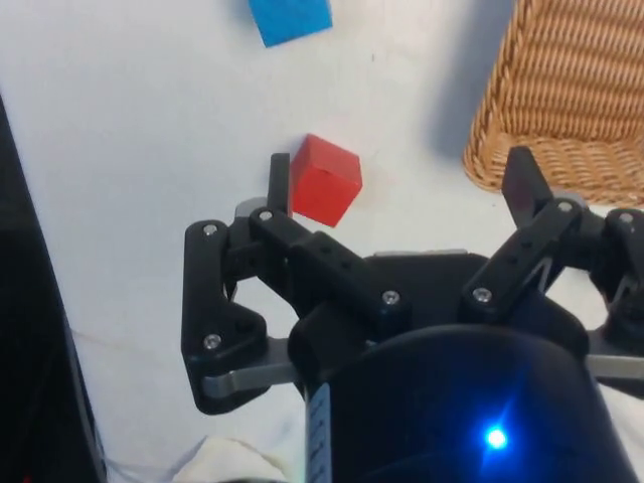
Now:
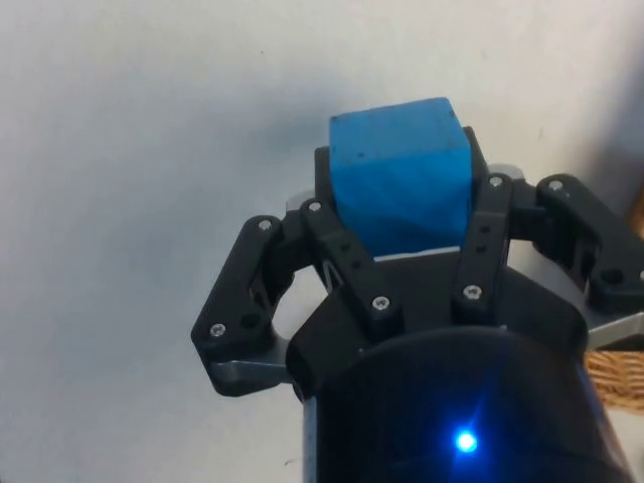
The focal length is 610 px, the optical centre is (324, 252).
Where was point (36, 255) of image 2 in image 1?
[69, 121]
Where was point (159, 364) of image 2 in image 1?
[173, 205]
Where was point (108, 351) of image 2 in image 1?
[133, 197]
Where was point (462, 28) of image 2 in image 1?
out of view
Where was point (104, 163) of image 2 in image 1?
[107, 40]
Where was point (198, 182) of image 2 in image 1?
[179, 48]
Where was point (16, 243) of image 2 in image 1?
[53, 112]
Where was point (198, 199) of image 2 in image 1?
[181, 63]
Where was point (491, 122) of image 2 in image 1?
out of view
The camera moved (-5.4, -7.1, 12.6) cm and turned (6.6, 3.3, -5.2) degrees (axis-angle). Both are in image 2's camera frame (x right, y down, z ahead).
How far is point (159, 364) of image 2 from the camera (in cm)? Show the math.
In image 1: (173, 205)
Lens distortion: small
Corrected for the turn = (173, 205) rotated by (-6.6, -3.3, 5.2) degrees = (138, 260)
Disparity in y = 260 - 364 = -104 px
Pixels from centre = 260 - 252 = 8 px
Depth = (focal length * move down - pixels from centre * move ahead) / disparity = (610 * (-7.1) - 8 * 12.6) / (-104) = (-4331 - 100.8) / (-104) = -4431.8 / (-104) = 42.6 cm
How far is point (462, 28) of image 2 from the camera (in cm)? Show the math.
In image 1: out of view, so can't triangulate
Depth by eye: about 31.1 cm
